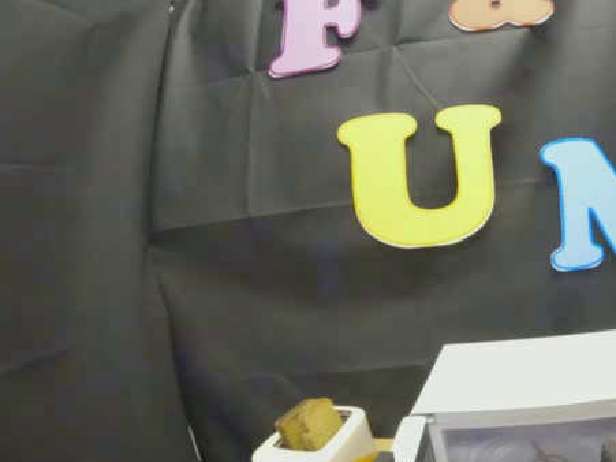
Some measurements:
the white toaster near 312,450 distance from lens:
61.7 cm
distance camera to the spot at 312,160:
98.6 cm
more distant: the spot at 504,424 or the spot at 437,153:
the spot at 437,153
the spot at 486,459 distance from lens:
61.6 cm
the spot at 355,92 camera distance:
99.1 cm
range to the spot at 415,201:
91.1 cm
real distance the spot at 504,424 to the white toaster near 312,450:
32.6 cm
